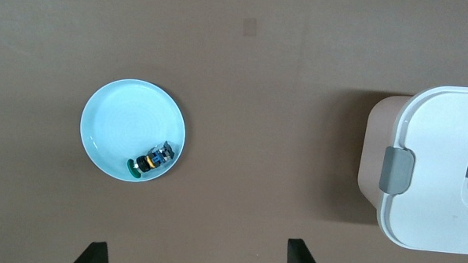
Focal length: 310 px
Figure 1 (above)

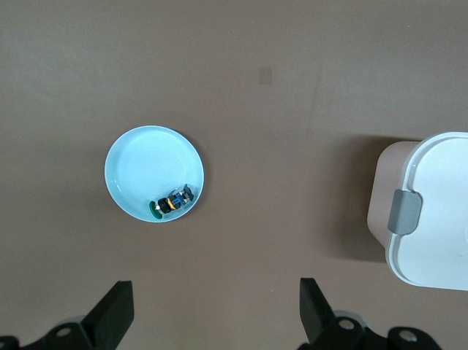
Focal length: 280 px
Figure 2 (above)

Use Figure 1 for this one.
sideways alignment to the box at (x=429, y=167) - right 29.3 cm
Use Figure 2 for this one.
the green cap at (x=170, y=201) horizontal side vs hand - left
